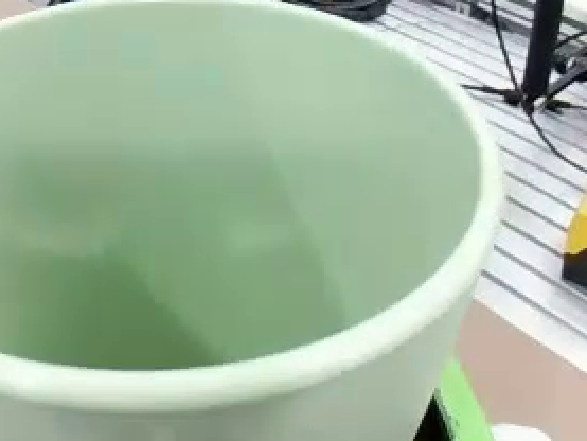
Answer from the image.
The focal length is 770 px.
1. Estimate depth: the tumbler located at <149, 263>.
Approximately 0.147 m
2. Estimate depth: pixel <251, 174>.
Approximately 0.138 m
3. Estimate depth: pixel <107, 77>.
Approximately 0.126 m
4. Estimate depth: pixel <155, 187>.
Approximately 0.139 m
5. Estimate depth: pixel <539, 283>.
Approximately 0.523 m
